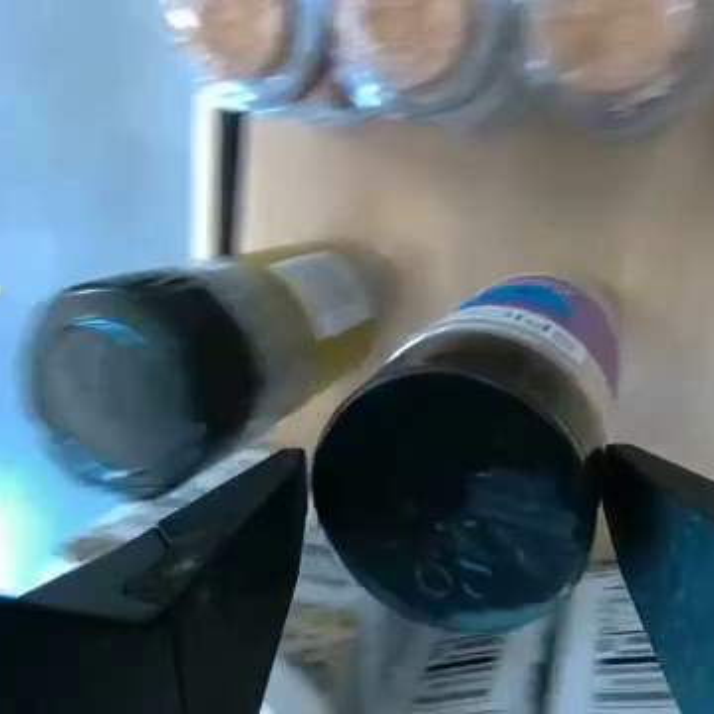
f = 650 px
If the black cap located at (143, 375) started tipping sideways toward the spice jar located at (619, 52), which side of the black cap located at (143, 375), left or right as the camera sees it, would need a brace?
right
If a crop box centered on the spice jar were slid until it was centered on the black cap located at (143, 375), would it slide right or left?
left
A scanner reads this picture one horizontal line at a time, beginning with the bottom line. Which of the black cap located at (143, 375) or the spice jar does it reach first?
the black cap
